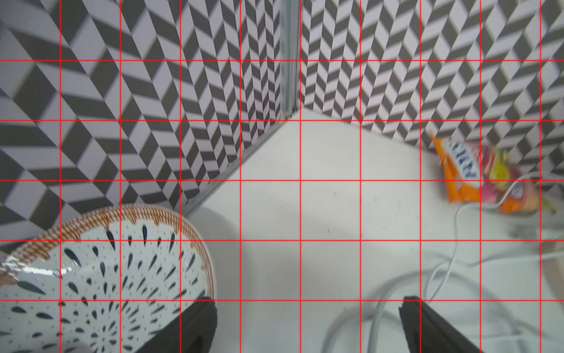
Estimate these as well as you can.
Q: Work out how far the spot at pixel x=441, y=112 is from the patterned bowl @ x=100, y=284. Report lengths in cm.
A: roughly 53.9 cm
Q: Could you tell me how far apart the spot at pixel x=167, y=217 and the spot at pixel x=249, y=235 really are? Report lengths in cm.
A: roughly 10.0 cm
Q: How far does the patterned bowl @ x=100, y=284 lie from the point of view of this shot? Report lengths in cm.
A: roughly 19.2 cm
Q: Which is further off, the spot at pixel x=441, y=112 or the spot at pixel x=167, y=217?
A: the spot at pixel x=441, y=112
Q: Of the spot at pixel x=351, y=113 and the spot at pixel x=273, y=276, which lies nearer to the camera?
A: the spot at pixel x=273, y=276
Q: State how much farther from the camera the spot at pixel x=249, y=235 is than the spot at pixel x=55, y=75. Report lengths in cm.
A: roughly 10.4 cm
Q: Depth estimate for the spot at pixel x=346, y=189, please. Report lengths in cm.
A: roughly 33.1 cm
